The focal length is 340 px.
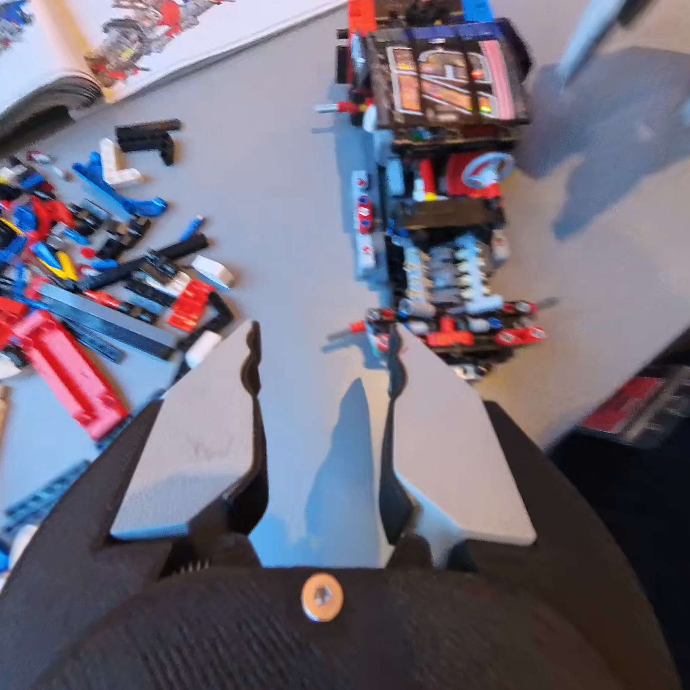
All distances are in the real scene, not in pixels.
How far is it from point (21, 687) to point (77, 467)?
181 mm

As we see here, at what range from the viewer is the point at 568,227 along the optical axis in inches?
9.43

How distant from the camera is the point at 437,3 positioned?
224mm

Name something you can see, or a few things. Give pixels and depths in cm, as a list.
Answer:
- partly built lego vehicle (439, 160): 19.7 cm
- open instruction booklet (93, 27): 28.0 cm
- grey table (271, 169): 25.0 cm

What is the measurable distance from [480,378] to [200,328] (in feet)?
0.55

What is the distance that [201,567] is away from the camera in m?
0.06

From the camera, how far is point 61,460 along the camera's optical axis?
0.19 metres

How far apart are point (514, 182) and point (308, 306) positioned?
0.17m

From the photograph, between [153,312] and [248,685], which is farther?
[153,312]

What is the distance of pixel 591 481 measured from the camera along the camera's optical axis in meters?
0.22

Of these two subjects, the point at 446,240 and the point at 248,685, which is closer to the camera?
the point at 248,685

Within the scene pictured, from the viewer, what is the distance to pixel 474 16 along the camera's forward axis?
222mm

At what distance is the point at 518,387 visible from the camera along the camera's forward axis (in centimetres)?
20.8

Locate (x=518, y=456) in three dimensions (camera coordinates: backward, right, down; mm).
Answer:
(-78, 38, 25)

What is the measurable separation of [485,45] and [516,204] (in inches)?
3.60

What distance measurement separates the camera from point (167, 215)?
0.24 meters

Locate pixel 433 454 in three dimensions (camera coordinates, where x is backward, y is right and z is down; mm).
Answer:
(-77, 19, 24)

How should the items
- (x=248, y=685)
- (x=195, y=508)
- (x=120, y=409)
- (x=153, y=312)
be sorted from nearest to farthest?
(x=248, y=685), (x=195, y=508), (x=120, y=409), (x=153, y=312)
